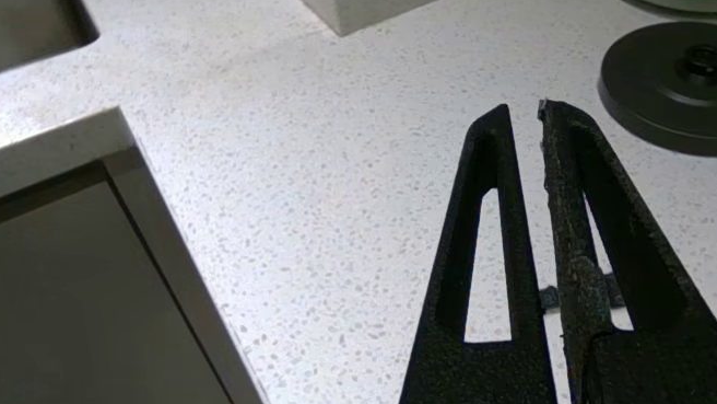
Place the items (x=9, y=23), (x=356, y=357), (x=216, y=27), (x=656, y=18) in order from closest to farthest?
1. (x=356, y=357)
2. (x=656, y=18)
3. (x=216, y=27)
4. (x=9, y=23)

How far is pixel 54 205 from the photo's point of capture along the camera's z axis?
0.604 meters

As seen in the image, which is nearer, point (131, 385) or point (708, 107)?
point (708, 107)

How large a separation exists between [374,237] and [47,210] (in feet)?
1.010

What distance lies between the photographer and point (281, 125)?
0.516 metres

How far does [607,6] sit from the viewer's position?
0.566 m

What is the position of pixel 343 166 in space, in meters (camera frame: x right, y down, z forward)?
(-0.008, -0.024, 0.476)

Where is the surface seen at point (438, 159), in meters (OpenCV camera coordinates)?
(0.054, -0.028, 0.467)

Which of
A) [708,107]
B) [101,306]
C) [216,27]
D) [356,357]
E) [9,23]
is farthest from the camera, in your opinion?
[9,23]

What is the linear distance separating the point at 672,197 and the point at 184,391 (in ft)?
1.958

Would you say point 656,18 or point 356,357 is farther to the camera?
point 656,18

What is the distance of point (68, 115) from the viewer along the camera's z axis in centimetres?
56.0

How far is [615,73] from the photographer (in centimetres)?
48.0

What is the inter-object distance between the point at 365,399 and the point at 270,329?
0.070 meters

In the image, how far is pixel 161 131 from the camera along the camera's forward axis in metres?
0.530

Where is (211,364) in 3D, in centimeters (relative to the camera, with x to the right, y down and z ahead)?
(-15.4, 17.4, 81.9)

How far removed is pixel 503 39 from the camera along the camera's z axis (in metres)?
0.550

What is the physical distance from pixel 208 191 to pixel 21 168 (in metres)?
0.168

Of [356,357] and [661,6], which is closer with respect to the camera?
[356,357]

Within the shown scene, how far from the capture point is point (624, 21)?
1.797 ft

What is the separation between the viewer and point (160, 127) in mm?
534

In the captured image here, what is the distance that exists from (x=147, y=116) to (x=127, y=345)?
0.945 feet

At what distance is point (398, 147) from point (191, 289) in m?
0.334
